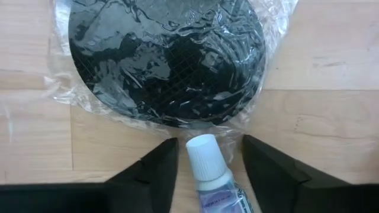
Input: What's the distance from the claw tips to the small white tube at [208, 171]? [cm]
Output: Something like 2.4 centimetres.
